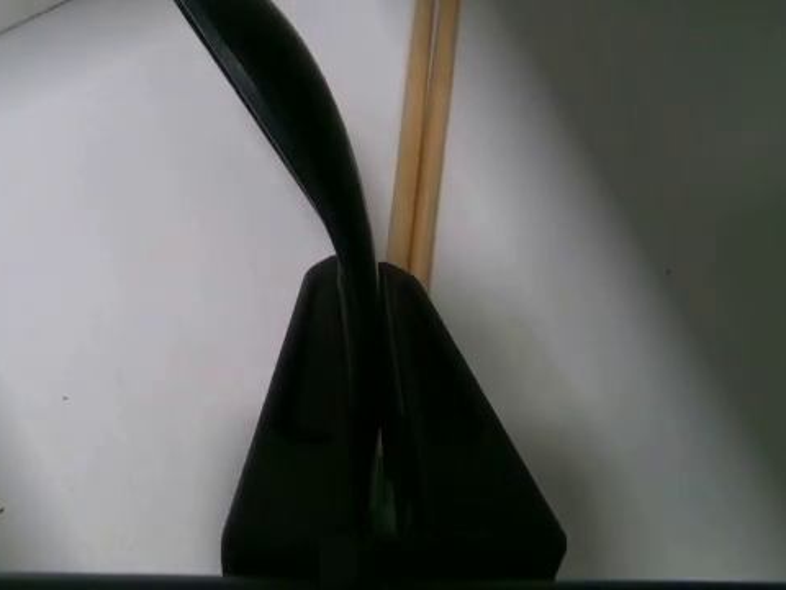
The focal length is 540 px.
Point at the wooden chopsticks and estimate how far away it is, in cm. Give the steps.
Position in the image: (429, 113)
Endpoints: (400, 139), (444, 144)
Apparent span = √((444 − 400)² + (144 − 139)²) = 44 px
Physical span ≈ 1.5 cm
Distance from the camera = focal length × physical span / apparent span = 540 × 1.5 / 44 = 18.4 cm
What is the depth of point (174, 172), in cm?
17.0
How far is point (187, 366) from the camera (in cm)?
16.7
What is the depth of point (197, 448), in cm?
16.5
